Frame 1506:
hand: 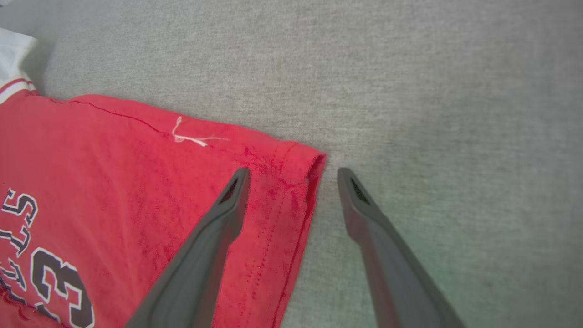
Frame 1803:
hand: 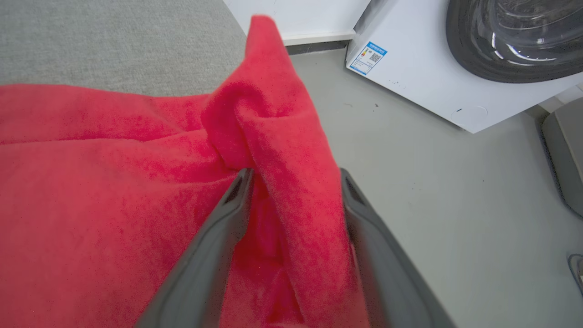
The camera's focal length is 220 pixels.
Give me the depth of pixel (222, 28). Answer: Its depth is about 21.9cm.
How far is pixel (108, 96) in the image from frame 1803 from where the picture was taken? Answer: 13.8cm from the camera.
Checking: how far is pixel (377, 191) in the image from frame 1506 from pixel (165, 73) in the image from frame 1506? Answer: Around 15.7cm.
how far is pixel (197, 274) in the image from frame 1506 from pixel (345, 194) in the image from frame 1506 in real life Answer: Around 6.1cm, point to point.
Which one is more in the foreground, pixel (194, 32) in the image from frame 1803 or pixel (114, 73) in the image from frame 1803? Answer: It looks like pixel (114, 73) in the image from frame 1803 is nearer.
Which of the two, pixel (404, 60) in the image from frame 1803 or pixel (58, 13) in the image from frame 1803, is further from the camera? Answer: It would be pixel (404, 60) in the image from frame 1803.
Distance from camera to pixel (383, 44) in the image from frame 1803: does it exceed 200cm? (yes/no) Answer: No
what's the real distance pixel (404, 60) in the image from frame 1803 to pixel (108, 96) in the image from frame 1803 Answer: 81.8cm or so.
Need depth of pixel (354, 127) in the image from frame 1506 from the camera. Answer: 11.0cm from the camera.
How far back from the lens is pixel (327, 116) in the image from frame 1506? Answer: It's 11.5cm away.
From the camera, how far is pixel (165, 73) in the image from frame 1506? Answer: That's 15.4cm.
